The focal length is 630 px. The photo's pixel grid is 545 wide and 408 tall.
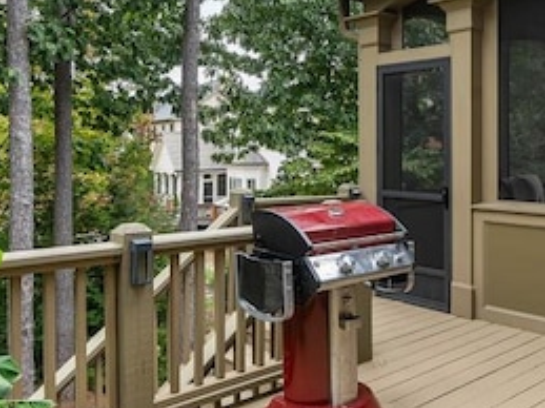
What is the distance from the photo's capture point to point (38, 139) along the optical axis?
29.6 feet

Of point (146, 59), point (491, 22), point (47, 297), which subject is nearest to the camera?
point (47, 297)

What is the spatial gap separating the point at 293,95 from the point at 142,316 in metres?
7.06

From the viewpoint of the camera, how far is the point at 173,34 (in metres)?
8.90

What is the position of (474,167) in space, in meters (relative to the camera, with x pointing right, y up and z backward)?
(1.63, 0.30, -4.85)

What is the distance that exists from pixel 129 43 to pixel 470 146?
5.12 m

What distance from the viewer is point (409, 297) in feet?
18.1

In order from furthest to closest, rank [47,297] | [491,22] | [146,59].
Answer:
[146,59] → [491,22] → [47,297]

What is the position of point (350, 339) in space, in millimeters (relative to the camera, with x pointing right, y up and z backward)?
(377, -625, -2970)

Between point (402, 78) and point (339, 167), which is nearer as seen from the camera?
point (402, 78)

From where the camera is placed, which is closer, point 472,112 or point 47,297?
point 47,297

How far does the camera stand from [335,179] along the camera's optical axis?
907cm

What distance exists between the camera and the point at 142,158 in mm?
10189

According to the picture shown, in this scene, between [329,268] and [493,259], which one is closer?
[329,268]

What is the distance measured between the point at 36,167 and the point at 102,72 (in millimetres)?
1758

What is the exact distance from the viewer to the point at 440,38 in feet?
17.1

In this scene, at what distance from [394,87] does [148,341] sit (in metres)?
3.40

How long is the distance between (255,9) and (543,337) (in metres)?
7.03

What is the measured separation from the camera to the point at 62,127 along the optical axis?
7945mm

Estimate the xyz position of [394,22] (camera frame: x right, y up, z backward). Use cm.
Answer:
(115, 171, -562)

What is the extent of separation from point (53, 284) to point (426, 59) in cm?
363

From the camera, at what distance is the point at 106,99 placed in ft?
27.9

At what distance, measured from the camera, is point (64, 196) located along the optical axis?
8060mm
